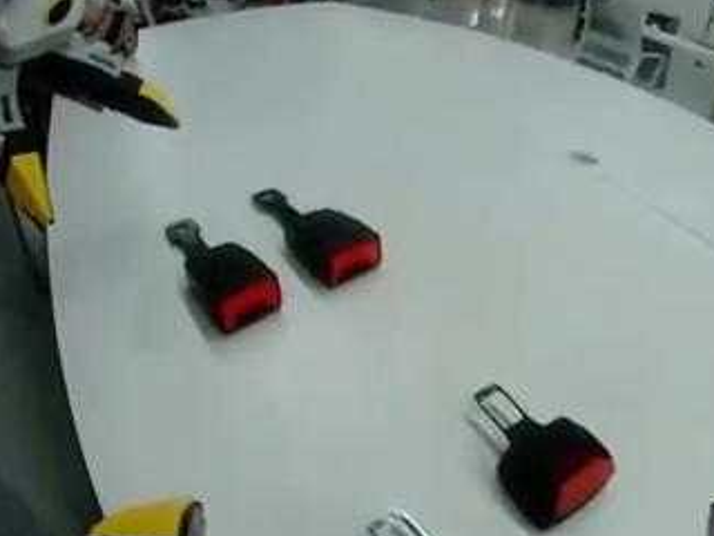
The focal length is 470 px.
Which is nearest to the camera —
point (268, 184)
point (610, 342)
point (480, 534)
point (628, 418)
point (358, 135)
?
point (480, 534)

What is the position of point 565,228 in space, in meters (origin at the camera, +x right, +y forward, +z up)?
(0.219, 0.468, 0.045)

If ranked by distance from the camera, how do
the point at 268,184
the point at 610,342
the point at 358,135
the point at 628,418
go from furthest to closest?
the point at 358,135
the point at 268,184
the point at 610,342
the point at 628,418

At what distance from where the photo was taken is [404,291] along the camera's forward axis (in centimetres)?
37.0

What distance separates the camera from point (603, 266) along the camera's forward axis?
41.4cm

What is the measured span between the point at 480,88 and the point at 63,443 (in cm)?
89.4

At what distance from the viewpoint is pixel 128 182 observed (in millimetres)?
529

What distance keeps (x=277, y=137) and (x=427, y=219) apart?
0.276 metres

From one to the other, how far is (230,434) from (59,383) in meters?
0.147

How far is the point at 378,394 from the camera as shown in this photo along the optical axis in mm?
287

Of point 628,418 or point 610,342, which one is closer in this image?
point 628,418

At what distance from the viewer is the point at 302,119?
0.687m

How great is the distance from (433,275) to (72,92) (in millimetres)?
340

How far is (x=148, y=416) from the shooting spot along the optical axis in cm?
26.7

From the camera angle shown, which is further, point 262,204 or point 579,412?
point 262,204

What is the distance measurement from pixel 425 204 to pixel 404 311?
17.4cm

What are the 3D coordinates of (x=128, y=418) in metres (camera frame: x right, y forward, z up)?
(-0.148, 0.264, -0.089)

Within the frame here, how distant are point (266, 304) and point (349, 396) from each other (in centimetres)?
9.2

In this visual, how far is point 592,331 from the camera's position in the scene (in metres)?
0.336

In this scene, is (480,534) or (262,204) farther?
(262,204)

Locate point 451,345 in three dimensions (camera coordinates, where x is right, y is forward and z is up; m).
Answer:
(0.066, 0.324, -0.054)

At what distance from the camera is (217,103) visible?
0.759 m

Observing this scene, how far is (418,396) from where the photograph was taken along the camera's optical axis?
286 mm
